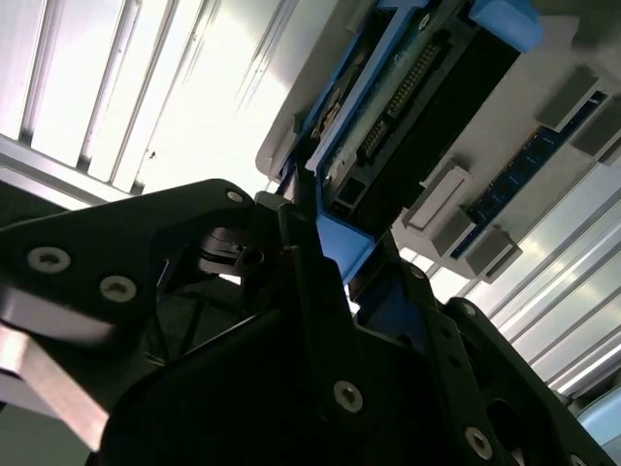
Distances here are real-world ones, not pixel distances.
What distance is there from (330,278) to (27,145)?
279 mm

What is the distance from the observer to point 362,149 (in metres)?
0.11

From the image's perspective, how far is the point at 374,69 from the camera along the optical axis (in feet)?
0.43

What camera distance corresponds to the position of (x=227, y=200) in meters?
0.10

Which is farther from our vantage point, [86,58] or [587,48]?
[86,58]

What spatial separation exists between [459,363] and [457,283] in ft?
0.87

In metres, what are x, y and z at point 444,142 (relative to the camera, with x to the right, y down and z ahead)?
(0.037, -0.024, 0.106)

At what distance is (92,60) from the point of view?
0.789 feet

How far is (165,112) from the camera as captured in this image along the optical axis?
0.26 metres

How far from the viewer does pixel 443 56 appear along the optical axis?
0.318ft

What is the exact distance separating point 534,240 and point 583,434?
10.14 inches

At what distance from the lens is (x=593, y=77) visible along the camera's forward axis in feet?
0.74

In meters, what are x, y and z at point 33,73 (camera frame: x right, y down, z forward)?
(-0.176, -0.101, 0.243)

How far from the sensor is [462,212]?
27.9 cm

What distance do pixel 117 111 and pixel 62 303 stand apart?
0.24m

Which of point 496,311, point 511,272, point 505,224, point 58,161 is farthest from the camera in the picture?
point 496,311

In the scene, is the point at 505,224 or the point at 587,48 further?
the point at 505,224

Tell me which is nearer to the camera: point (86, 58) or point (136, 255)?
point (136, 255)

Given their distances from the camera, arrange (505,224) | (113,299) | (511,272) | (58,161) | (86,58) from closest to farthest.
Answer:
(113,299) < (86,58) < (58,161) < (505,224) < (511,272)

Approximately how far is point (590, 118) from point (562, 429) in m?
0.24

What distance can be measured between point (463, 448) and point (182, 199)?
79 mm

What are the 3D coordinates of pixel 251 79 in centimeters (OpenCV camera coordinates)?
(-3.7, -9.8, 24.7)

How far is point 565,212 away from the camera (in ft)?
0.97
